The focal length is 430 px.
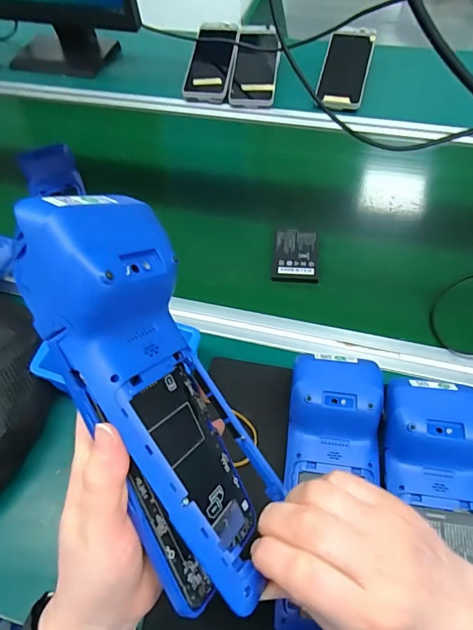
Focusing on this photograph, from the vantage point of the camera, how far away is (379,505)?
21.9cm

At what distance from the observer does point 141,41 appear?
3.033 feet

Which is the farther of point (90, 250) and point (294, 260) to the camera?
point (294, 260)

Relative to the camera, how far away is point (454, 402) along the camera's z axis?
0.366 m

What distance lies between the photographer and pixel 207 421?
0.281m

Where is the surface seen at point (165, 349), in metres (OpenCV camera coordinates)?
(-0.041, 0.020, 0.249)

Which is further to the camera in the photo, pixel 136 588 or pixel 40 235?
pixel 136 588

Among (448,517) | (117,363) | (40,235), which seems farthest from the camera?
(448,517)

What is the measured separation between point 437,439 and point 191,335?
9.42 inches

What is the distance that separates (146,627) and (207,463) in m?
0.170

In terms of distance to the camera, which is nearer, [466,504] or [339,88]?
[466,504]

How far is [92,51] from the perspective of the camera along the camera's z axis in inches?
35.83

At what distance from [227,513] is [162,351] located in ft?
0.361

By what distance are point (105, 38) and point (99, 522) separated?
1007 mm

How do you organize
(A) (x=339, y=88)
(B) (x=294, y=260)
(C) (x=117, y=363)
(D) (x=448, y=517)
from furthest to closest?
(A) (x=339, y=88)
(B) (x=294, y=260)
(D) (x=448, y=517)
(C) (x=117, y=363)

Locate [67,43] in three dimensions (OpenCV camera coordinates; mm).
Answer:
(-356, -574, 903)

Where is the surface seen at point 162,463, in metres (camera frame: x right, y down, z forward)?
(-0.037, 0.074, 0.214)

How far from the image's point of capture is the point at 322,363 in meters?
0.397

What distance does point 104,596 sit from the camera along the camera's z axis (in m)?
0.213

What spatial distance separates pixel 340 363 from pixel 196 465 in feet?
0.617

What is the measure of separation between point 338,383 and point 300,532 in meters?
0.200

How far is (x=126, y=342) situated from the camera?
22.9 cm

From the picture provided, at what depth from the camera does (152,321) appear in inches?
9.72
